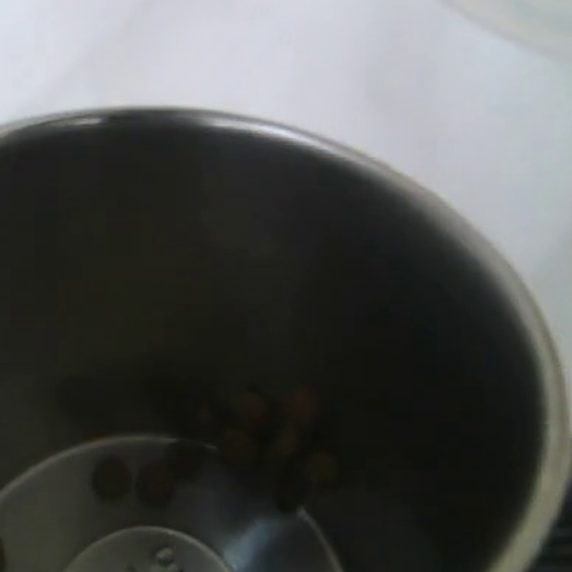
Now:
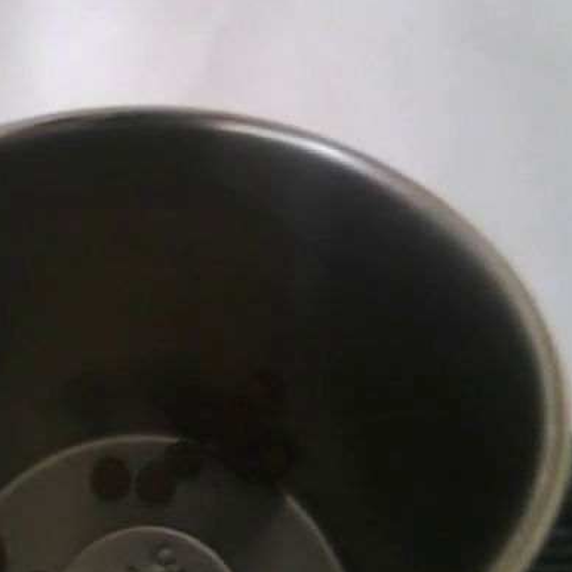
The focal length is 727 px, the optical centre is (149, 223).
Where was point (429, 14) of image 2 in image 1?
[337, 55]
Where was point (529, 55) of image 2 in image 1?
[403, 127]
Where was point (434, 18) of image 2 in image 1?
[341, 61]
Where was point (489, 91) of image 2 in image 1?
[361, 145]
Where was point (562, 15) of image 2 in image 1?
[442, 104]
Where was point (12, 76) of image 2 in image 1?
out of view
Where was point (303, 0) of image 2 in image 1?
out of view
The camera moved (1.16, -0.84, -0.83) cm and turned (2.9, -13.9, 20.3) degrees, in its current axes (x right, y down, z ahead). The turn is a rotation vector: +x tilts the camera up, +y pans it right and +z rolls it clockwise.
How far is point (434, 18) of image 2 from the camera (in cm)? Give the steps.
In image 1: (341, 61)
Lens distortion: small
With the camera's turn undone = (341, 61) rotated by (-2.9, 13.9, -20.3) degrees = (469, -7)
Disparity in x = 469 − 434 = 35 px
Pixels from centre = 469 − 149 = 320 px
Depth = (focal length × move right − pixels from centre × move ahead) / disparity = (727 × 1.16 − 320 × (-0.83)) / 35 = (843.32 − (-265.6)) / 35 = 1108.92 / 35 = 31.7 cm
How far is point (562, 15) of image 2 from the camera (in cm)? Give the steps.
In image 1: (442, 104)
Lens distortion: too large to triangulate
Depth ≈ 30.0 cm
